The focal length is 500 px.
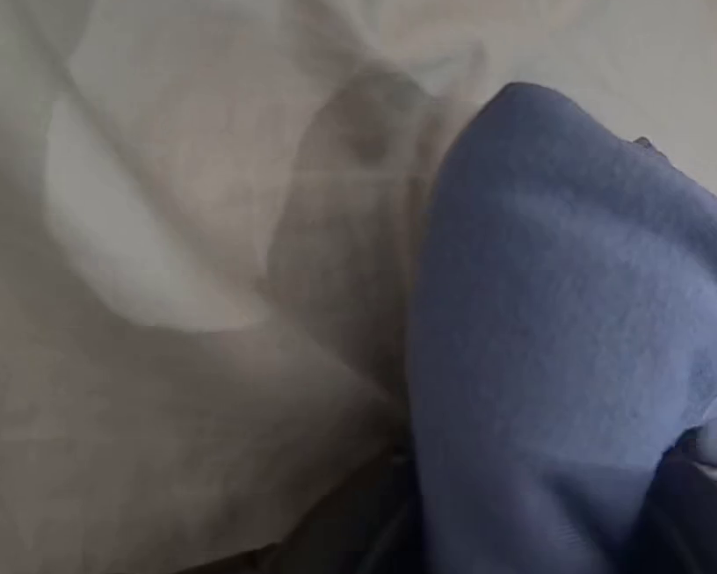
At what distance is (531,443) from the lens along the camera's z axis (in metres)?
0.07

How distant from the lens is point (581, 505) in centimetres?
7.3

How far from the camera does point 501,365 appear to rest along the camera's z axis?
3.05 inches

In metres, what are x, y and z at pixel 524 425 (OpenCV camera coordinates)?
(0.025, 0.022, 0.074)

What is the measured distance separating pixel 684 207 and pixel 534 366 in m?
0.04

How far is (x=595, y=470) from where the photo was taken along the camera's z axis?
0.239ft

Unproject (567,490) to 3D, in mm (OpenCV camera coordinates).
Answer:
(31, 34, 73)

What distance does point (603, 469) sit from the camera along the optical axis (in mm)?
73

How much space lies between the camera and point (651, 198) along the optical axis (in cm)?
7.5

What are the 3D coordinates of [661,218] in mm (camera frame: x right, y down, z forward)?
(52, -11, 75)

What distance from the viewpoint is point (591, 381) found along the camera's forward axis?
0.07m

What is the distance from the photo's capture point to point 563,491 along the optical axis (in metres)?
0.07

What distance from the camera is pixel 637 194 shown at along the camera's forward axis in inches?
2.96
